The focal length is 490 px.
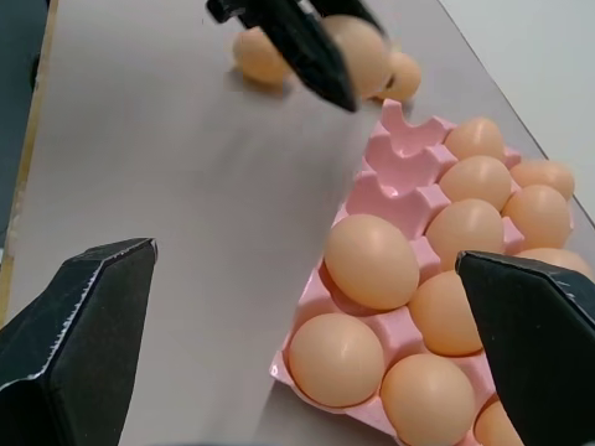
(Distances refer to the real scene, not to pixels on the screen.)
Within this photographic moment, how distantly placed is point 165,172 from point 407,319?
0.531 feet

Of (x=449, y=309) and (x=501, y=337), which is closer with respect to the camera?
(x=501, y=337)

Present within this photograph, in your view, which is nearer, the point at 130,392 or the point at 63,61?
the point at 130,392

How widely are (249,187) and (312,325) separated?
0.114 meters

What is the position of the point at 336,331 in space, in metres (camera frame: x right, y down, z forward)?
(0.017, 0.046, 0.207)

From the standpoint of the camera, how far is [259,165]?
314mm

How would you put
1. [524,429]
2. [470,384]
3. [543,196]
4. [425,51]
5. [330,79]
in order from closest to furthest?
[524,429]
[470,384]
[330,79]
[543,196]
[425,51]

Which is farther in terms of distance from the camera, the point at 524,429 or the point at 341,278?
the point at 341,278

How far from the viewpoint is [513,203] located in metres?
0.294

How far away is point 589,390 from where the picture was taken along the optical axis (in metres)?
0.067

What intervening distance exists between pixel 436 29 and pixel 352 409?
1.407 feet

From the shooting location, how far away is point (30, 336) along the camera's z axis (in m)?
0.060

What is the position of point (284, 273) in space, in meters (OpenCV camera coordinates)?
(-0.007, 0.027, 0.267)

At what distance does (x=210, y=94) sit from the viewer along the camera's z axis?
1.138 feet

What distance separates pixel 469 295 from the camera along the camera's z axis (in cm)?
10.1

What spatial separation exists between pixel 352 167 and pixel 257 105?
0.271ft

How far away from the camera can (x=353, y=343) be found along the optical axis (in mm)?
201

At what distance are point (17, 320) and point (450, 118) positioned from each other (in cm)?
38.8

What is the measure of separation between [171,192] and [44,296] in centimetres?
22.0

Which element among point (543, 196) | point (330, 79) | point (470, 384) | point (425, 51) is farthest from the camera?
point (425, 51)

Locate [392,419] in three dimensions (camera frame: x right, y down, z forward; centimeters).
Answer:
(3.8, 7.9, 19.7)

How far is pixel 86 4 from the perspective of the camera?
1.256ft

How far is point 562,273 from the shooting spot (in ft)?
0.247
